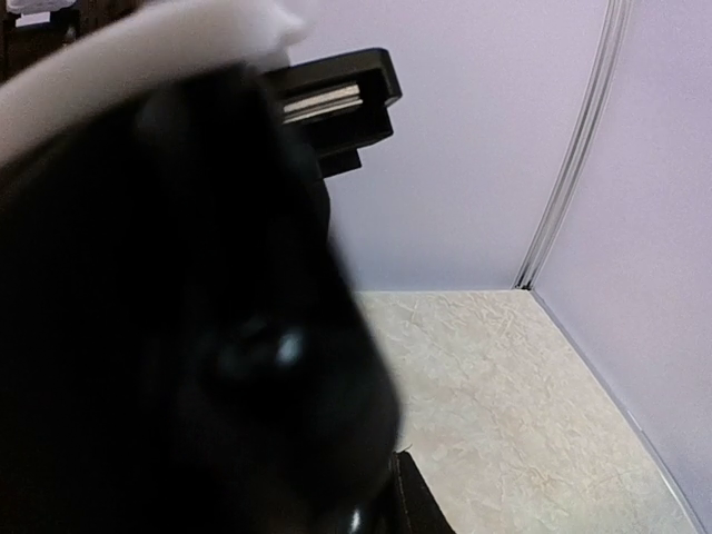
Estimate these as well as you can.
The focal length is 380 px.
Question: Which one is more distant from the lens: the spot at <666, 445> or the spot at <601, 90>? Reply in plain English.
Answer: It's the spot at <601, 90>.

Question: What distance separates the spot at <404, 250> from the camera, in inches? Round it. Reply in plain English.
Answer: The depth is 27 inches.

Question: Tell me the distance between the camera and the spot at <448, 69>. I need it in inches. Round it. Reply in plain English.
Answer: I'd estimate 20 inches.

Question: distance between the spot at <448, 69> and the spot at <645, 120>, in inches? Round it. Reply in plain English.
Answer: Straight line: 14 inches.

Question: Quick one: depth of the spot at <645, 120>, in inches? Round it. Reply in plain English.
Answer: It's about 19 inches away.

